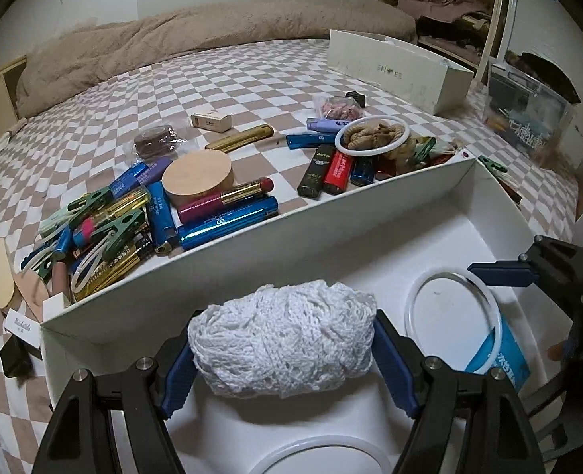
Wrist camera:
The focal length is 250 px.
### I'm wondering how far the spot at x=349, y=72 is from the spot at x=288, y=381. Use centimeters. Leave out the unit.
63.3

### closest to cam between the spot at x=189, y=408 and the spot at x=437, y=320?
spot at x=189, y=408

### Compared with the spot at x=281, y=439, is the spot at x=452, y=357 closer to the camera? (yes/no)
no

### Is the spot at x=349, y=72 at a shallower depth than the spot at x=288, y=381? (yes/no)
no

### Where along the depth axis is the spot at x=325, y=102, counting from the camera, in centimeters? Leave out the unit.
29.5

